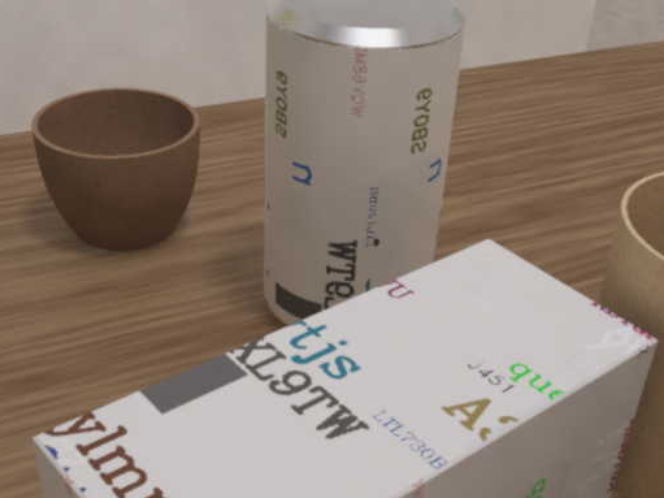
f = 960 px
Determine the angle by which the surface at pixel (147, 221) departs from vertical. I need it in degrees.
17
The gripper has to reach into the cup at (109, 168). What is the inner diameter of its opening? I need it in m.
0.063
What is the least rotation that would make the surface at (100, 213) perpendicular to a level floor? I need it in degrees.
13
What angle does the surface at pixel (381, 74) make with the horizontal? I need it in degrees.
90
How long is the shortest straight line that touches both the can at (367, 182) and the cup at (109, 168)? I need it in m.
0.043
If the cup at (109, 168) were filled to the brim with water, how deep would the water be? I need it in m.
0.043
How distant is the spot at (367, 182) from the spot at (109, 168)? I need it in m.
0.112
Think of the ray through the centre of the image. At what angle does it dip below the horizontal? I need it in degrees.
32
